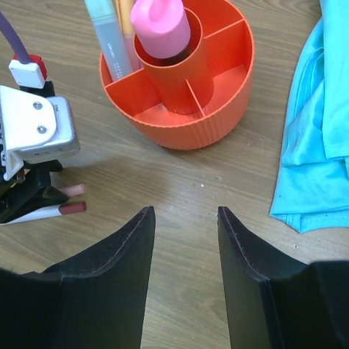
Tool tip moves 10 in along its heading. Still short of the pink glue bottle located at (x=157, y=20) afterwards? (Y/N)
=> N.
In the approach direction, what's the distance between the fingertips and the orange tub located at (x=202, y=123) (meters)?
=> 0.120 m.
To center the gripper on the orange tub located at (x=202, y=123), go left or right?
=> I'd say right.
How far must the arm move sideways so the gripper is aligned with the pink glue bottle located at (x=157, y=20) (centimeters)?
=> Estimate: 2.1 cm to the left.
